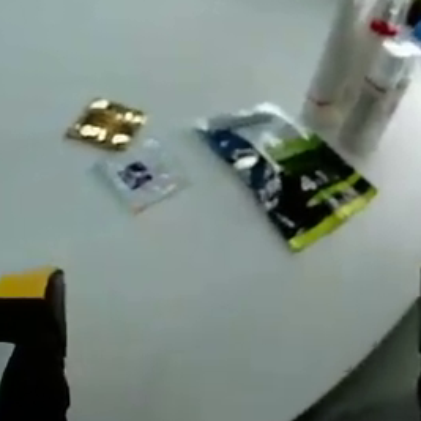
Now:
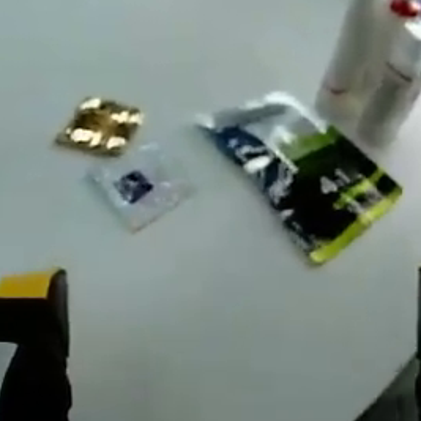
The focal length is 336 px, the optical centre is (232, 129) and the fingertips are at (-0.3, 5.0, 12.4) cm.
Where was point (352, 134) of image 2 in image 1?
[333, 142]
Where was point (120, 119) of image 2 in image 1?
[125, 118]
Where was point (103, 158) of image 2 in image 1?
[109, 151]
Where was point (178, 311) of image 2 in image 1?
[171, 284]
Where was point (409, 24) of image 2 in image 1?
[387, 43]
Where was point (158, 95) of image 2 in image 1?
[159, 100]
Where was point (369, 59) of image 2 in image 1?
[350, 74]
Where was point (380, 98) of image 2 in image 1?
[359, 110]
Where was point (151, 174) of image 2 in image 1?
[152, 167]
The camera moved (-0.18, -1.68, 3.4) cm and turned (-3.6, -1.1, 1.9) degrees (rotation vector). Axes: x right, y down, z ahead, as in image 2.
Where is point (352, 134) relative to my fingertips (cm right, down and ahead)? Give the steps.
Match in image 1: (333, 142)
Lens distortion: small
With the camera's turn undone = (333, 142) rotated by (3.6, 1.1, -1.9) degrees = (340, 117)
Disparity in y = 117 - 134 = -17 px
Pixels from centre = 117 - 129 = -12 px
Depth = (focal length * move down - pixels from centre * move ahead) / disparity = (336 * (-1.68) - (-12) * 3.4) / (-17) = (-564.48 - (-40.8)) / (-17) = -523.68 / (-17) = 30.8 cm
Right of the camera: about 11.5 cm
Down from the camera: about 0.5 cm
From the fingertips = (right, down, depth) - fingertips = (11.5, 0.5, 30.8) - (-0.3, 5.0, 12.4) = (11.8, -4.5, 18.4) cm
Between the fingers? no
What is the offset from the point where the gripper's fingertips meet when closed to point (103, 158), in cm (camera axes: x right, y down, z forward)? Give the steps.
Match in image 1: (109, 151)
Lens distortion: small
With the camera's turn undone = (109, 151) rotated by (3.6, 1.1, -1.9) degrees = (117, 134)
Disparity in y = 134 - 158 = -24 px
Pixels from centre = 134 - 129 = 5 px
Depth = (focal length * move down - pixels from centre * move ahead) / disparity = (336 * (-1.68) - 5 * 3.4) / (-24) = (-564.48 - 17) / (-24) = -581.48 / (-24) = 24.2 cm
Right of the camera: about -9.9 cm
Down from the camera: about 2.2 cm
From the fingertips = (right, down, depth) - fingertips = (-9.9, 2.2, 24.2) - (-0.3, 5.0, 12.4) = (-9.6, -2.8, 11.8) cm
Between the fingers? no
